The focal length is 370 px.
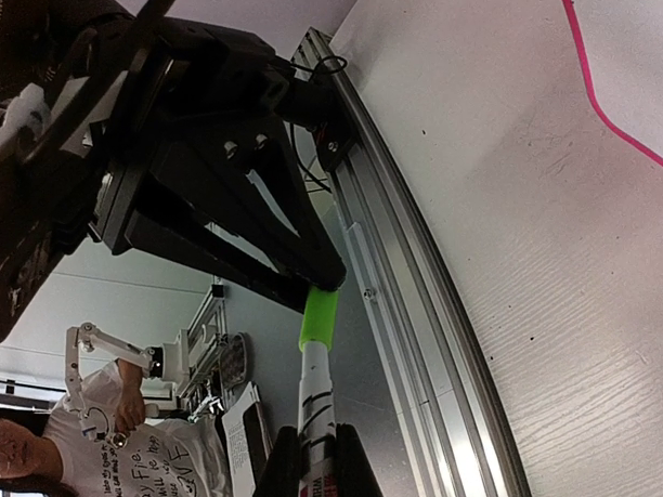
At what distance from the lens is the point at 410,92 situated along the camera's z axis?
38.3cm

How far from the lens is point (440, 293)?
0.305 m

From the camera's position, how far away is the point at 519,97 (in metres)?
0.264

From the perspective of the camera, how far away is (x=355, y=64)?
19.25 inches

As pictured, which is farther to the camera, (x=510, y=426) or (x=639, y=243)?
(x=510, y=426)

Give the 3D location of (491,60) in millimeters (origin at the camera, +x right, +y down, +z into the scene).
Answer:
(147, -172, 291)

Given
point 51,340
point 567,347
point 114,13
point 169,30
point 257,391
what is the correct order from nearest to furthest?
point 169,30, point 114,13, point 567,347, point 257,391, point 51,340

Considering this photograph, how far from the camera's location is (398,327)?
33.6 centimetres

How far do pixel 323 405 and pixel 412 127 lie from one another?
33.7 centimetres

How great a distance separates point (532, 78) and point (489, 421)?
0.271 metres

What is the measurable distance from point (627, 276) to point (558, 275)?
0.051 metres

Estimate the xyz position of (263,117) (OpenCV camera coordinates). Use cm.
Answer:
(-2.8, -5.4, 14.6)

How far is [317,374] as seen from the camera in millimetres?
107

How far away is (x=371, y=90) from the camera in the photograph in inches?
17.62

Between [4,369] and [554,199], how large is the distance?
327.1cm

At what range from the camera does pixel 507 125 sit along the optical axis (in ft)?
0.898

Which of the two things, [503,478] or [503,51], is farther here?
[503,51]

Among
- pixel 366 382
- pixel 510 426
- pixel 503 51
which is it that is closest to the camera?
pixel 510 426

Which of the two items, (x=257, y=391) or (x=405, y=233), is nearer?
(x=405, y=233)

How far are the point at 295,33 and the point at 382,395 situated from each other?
58.1 centimetres

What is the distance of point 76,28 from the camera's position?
0.115 metres

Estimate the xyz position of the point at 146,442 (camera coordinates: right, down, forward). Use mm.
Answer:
(-444, 470, 743)

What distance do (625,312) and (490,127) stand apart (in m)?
0.186
